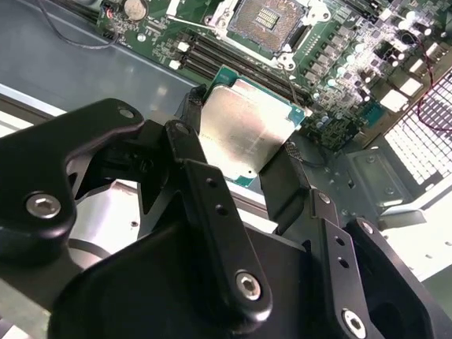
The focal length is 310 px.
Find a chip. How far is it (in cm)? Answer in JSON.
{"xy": [268, 16], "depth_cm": 29.1}
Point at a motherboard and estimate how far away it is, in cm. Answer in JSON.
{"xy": [313, 31], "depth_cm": 29.9}
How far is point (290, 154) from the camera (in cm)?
14.9
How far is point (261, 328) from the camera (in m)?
0.064
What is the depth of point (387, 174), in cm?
28.4
